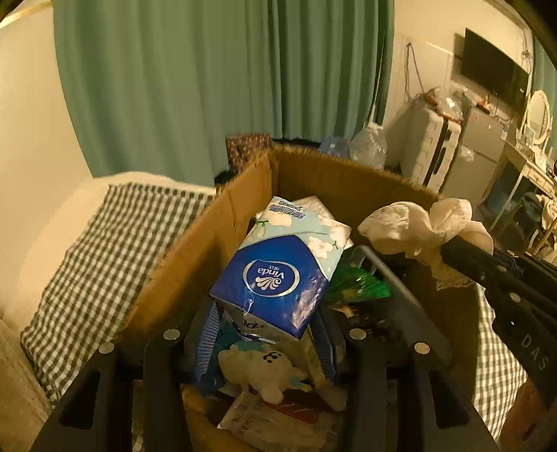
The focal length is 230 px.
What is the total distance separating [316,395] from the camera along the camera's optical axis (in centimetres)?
15.5

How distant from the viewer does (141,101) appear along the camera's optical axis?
1.855 ft

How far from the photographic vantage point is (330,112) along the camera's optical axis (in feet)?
5.440

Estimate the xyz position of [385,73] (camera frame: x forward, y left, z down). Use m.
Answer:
(1.261, -0.809, -1.129)

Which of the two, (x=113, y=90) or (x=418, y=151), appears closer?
(x=113, y=90)

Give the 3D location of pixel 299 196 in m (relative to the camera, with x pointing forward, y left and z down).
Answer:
(0.260, -0.025, -0.034)

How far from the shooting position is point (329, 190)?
0.784 feet

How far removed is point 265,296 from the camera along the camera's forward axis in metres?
0.094

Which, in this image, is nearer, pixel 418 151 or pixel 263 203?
pixel 263 203

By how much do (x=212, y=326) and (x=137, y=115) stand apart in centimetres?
77.1

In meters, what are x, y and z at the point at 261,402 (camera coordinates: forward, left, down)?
(0.157, 0.012, 0.157)

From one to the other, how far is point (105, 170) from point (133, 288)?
1.829 feet

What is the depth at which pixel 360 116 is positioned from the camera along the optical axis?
1.602 meters

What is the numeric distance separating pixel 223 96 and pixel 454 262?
131.9 centimetres

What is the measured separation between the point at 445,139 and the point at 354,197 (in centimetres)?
139.7

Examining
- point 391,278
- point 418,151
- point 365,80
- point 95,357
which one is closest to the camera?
point 95,357

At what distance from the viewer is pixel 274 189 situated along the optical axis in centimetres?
26.1

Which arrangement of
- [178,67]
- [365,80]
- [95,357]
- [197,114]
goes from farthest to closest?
[365,80]
[197,114]
[178,67]
[95,357]

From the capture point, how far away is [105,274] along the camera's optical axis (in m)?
0.274

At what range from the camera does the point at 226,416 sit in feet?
0.478

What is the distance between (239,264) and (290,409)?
0.145m

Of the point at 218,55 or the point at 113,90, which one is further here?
the point at 218,55

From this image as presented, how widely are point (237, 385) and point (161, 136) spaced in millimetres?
830
